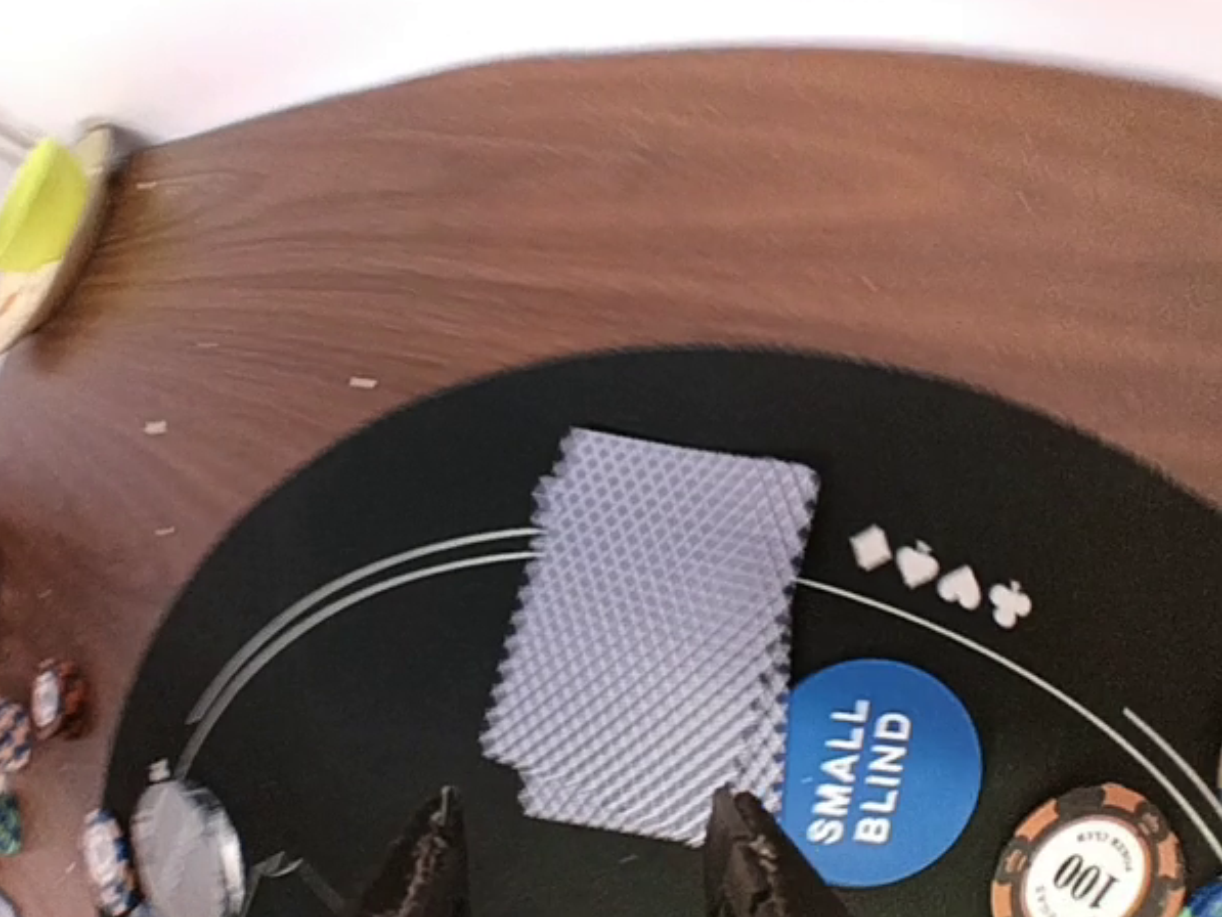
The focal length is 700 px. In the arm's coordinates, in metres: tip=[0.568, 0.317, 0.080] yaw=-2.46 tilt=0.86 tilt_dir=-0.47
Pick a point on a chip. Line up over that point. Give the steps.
Chip: pixel (1089, 870)
Going straight down, the gripper lands at: (700, 783)
Gap right in the image ≈ 0.083 m
Gap up in the image ≈ -0.026 m
Image right, in the arm's axes = (cos(yaw), sin(yaw)) = (cos(-2.46), sin(-2.46)) = (-0.777, -0.630)
Image up, in the arm's axes = (-sin(yaw), cos(yaw)) = (0.630, -0.777)
Move = gap right × image right + gap up × image up = 0.083 × (-0.777, -0.630) + (-0.026) × (0.630, -0.777) = (-0.081, -0.032) m
New position = tip + move = (0.568, 0.317) + (-0.081, -0.032) = (0.487, 0.285) m
Length of the move = √((-0.081)² + (-0.032)²) = 0.087 m
Lined up to begin with (within 0.02 m)? 0.087 ≥ 0.02, so no
